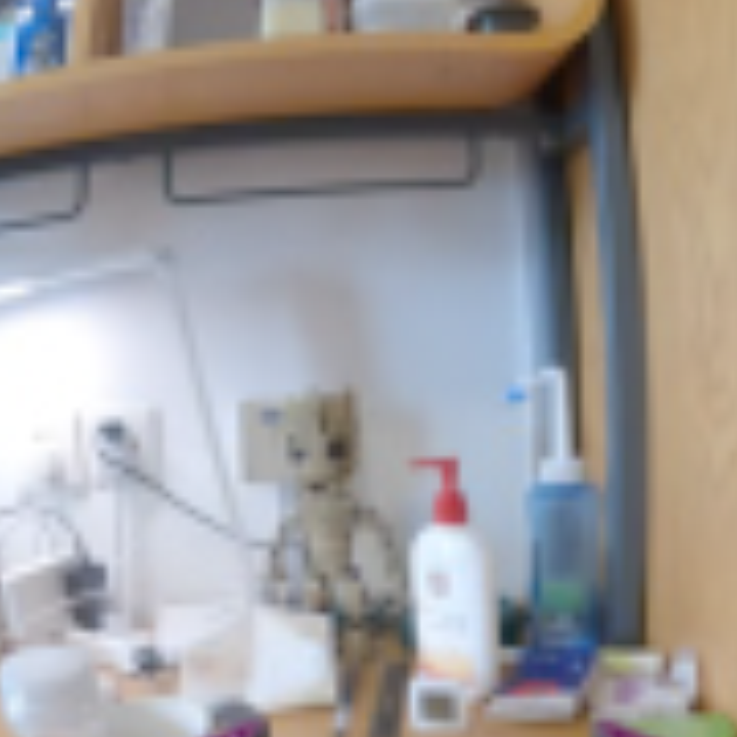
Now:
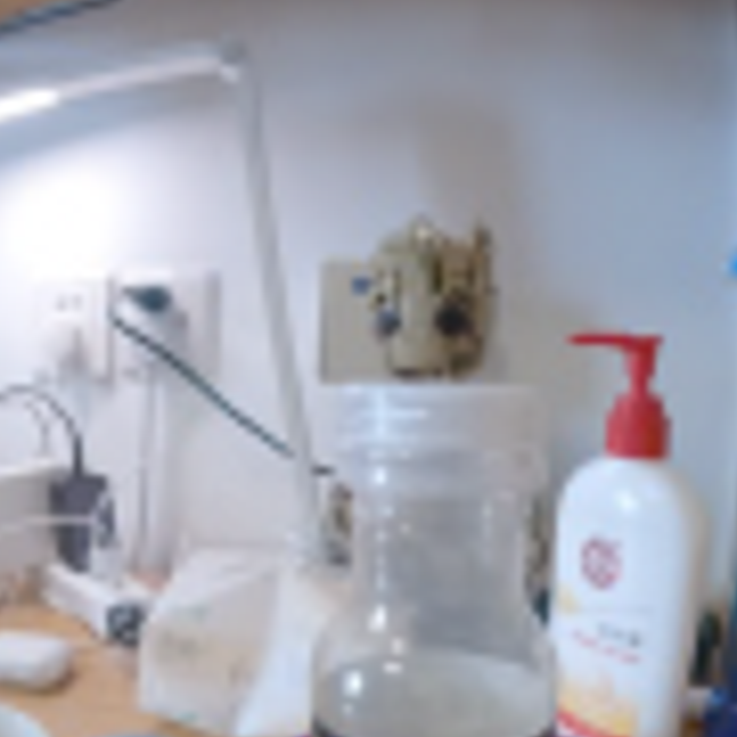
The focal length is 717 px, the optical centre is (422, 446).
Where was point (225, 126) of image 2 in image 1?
[157, 303]
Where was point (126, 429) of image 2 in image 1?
[102, 525]
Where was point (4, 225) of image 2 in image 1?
out of view
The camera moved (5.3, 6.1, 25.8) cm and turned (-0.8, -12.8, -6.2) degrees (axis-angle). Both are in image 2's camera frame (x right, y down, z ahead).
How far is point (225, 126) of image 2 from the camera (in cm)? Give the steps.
Same point in image 1: (157, 303)
Lens distortion: too large to triangulate
Depth ~ 52.3 cm
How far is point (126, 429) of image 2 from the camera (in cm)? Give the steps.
Same point in image 1: (102, 525)
Lens distortion: too large to triangulate
Depth ~ 56.5 cm
